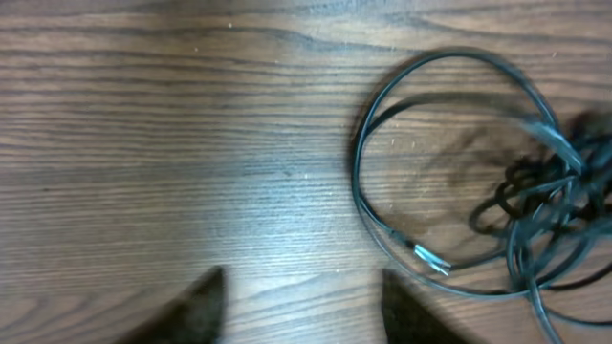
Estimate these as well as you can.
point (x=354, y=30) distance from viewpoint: 15.0 centimetres
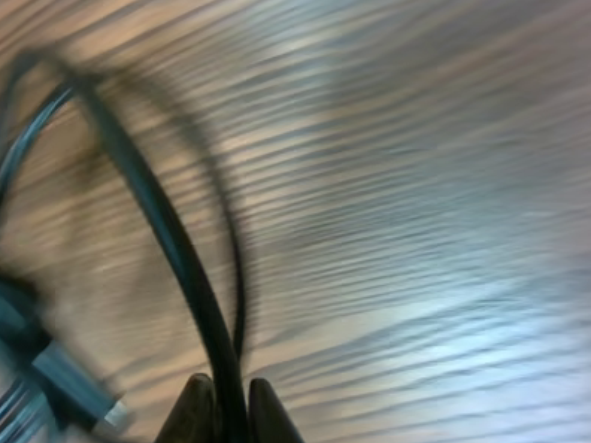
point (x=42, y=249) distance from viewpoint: 20.2 centimetres
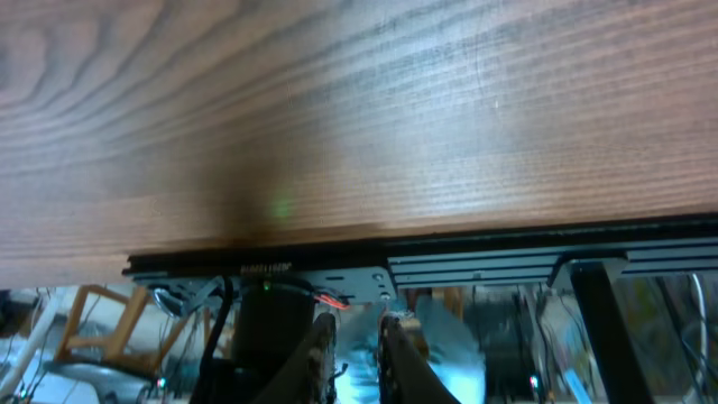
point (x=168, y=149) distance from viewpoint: 23.0 centimetres
